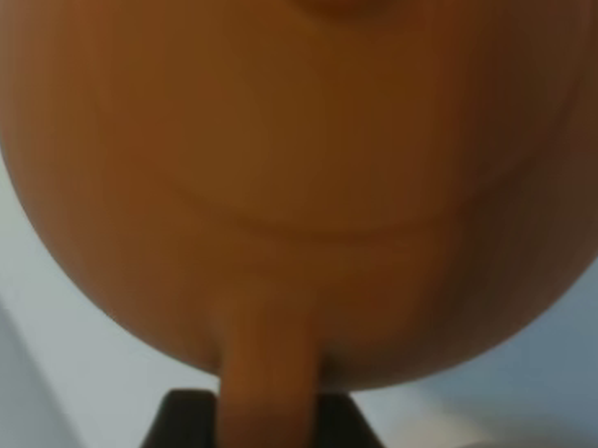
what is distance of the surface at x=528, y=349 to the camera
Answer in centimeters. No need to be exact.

The surface at x=528, y=349 sits about 25 centimeters away.

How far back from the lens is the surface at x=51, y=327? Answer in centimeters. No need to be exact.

Maybe 40 centimeters.

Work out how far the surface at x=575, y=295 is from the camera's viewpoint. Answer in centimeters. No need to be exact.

Around 24 centimeters.

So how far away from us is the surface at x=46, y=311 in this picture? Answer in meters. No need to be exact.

Maybe 0.40 meters.

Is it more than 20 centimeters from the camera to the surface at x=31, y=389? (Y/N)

Y.

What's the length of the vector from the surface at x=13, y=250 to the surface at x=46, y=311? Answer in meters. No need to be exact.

~0.03 meters

